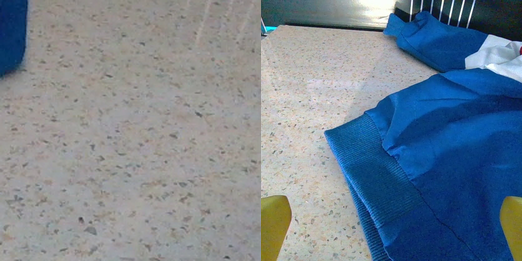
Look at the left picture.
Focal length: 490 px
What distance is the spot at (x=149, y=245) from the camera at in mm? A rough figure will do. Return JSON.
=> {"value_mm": 212}
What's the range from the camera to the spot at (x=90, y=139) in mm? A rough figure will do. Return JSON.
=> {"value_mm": 257}
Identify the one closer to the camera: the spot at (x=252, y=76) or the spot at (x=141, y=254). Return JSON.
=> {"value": "spot at (x=141, y=254)"}
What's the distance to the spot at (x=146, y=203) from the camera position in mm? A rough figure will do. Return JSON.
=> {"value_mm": 230}
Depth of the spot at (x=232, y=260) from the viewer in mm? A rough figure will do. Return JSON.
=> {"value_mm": 215}
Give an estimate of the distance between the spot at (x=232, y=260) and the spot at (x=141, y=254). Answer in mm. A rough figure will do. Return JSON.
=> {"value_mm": 40}
